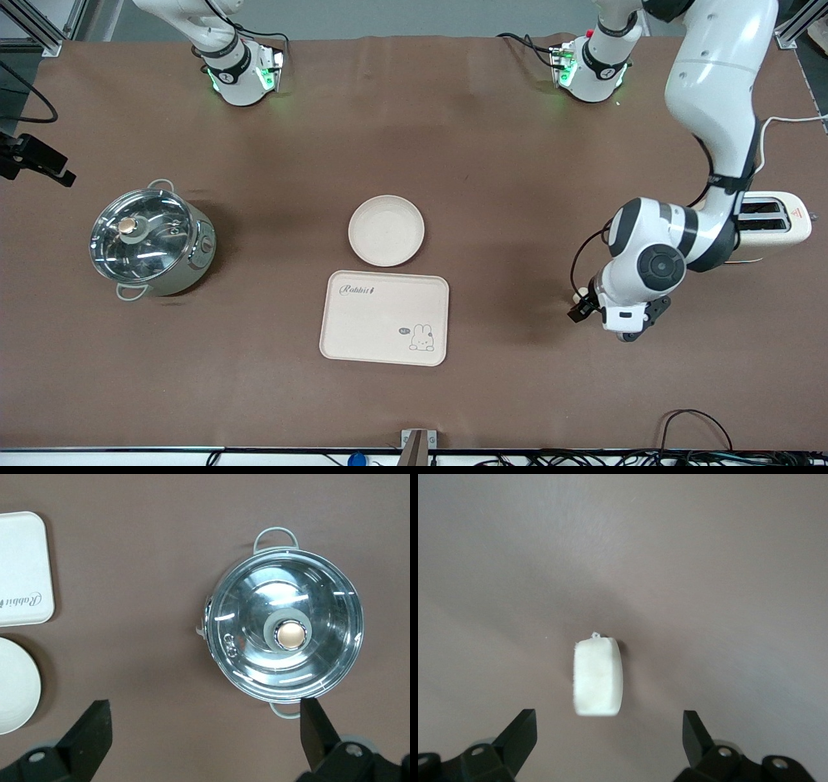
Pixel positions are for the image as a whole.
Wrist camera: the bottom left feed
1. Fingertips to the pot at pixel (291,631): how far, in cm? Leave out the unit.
29.9
